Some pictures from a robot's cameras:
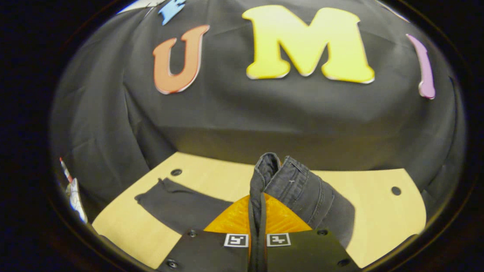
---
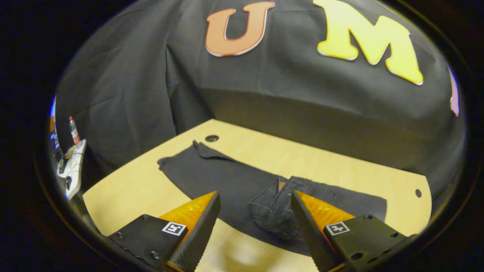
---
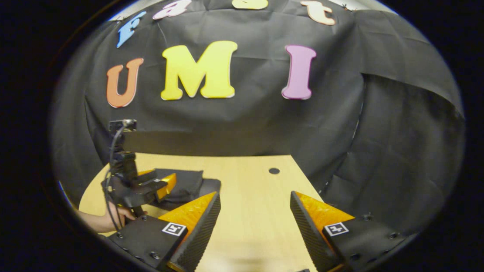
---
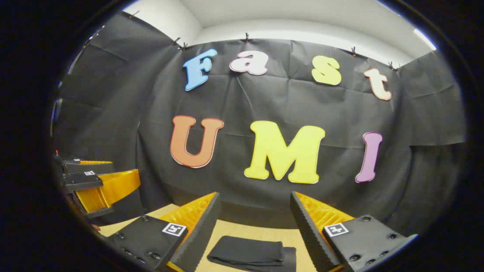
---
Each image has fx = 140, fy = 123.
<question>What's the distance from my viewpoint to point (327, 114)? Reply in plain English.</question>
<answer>Roughly 0.607 m from the viewpoint.</answer>
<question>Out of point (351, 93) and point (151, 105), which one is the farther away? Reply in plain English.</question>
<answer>point (151, 105)</answer>
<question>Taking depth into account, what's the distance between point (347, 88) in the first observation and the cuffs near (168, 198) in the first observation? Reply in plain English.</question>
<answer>They're about 0.644 m apart.</answer>
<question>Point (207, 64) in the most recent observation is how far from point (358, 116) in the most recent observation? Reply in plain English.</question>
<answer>Somewhere around 0.994 m.</answer>
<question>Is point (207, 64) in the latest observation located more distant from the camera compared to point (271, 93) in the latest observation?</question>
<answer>yes</answer>
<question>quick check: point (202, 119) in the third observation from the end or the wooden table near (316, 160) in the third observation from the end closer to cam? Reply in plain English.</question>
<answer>I'd say the wooden table near (316, 160) in the third observation from the end.</answer>
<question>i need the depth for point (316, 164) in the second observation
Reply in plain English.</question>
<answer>About 0.378 m.</answer>
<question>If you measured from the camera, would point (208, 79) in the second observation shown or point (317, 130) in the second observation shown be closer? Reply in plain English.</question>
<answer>Point (317, 130) in the second observation shown is nearer the lens.</answer>
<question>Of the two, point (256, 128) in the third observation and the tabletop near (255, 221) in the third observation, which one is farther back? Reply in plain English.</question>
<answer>Point (256, 128) in the third observation lies farther out.</answer>
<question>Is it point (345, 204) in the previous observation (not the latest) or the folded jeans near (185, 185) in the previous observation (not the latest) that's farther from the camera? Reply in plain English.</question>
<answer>That's point (345, 204) in the previous observation (not the latest).</answer>
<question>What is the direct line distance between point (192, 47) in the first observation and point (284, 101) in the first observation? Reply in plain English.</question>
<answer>Close to 0.407 m.</answer>
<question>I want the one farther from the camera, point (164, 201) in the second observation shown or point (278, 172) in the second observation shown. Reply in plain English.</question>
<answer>I think point (278, 172) in the second observation shown.</answer>
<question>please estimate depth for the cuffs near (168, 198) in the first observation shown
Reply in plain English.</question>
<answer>I'd say 0.358 m.</answer>
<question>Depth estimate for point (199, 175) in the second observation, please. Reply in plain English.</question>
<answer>Roughly 0.329 m.</answer>
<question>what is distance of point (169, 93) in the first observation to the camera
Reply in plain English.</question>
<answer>0.495 m.</answer>
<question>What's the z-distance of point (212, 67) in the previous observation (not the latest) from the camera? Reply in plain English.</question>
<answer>Roughly 0.541 m.</answer>
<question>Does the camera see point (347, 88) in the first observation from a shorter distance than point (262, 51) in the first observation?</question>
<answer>yes</answer>
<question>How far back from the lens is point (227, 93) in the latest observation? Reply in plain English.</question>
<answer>It's 0.738 m away.</answer>
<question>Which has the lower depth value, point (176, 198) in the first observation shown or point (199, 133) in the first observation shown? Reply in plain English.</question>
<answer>Pretty sure it's point (176, 198) in the first observation shown.</answer>
